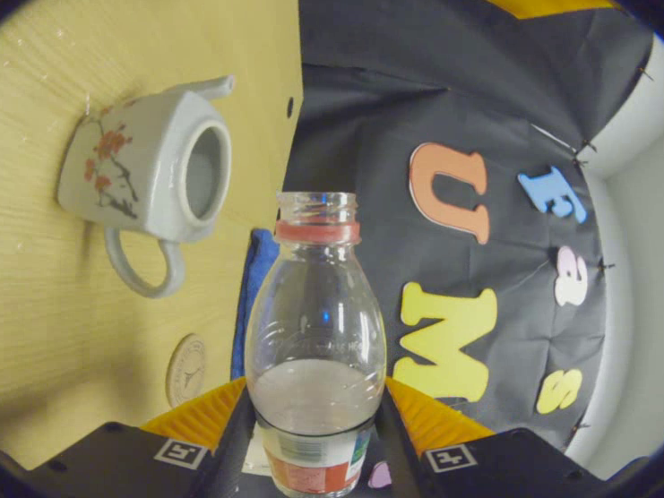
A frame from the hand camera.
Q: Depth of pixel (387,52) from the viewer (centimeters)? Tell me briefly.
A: Roughly 73.4 cm from the viewpoint.
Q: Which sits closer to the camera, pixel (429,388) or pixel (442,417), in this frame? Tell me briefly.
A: Going with pixel (442,417).
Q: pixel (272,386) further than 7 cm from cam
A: yes
